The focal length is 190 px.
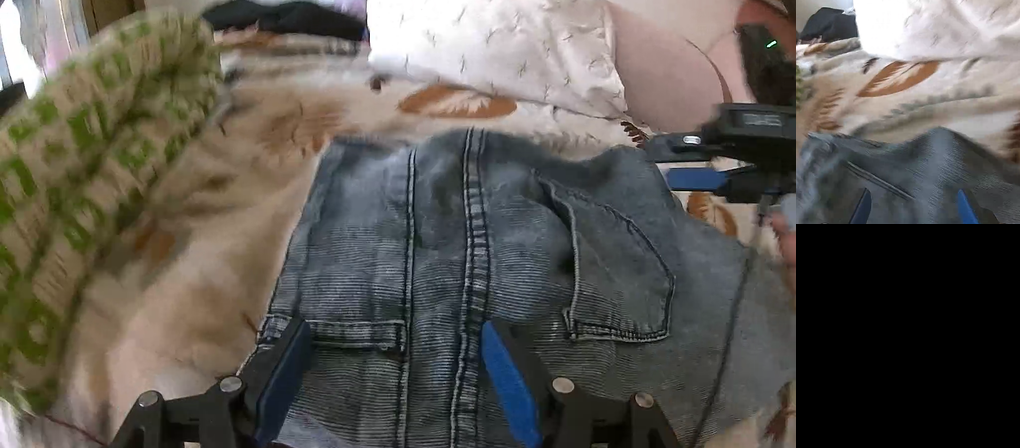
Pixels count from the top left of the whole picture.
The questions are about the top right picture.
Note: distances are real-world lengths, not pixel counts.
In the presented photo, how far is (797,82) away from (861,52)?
20.1 centimetres

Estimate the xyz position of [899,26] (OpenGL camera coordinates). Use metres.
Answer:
(-0.016, 0.153, -0.320)

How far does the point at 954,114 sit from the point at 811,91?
0.409 m

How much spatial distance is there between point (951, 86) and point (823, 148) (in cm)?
20.3

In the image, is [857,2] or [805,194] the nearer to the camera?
[805,194]

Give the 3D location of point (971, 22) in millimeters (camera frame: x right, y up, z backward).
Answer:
(93, 138, -255)

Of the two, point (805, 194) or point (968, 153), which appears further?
point (805, 194)

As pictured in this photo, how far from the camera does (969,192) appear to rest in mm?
99

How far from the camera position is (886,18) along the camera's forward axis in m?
0.332

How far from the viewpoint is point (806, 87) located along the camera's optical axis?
506mm

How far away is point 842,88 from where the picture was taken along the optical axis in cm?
41.6

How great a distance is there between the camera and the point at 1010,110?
0.211 m

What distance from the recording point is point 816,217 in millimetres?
171

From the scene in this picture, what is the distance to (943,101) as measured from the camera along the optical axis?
266 millimetres

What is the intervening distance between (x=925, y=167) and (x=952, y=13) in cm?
22.8

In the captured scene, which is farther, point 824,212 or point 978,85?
point 978,85

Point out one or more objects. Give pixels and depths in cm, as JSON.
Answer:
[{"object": "denim", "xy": [944, 183], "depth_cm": 15.9}]

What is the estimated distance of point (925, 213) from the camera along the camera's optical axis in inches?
6.08
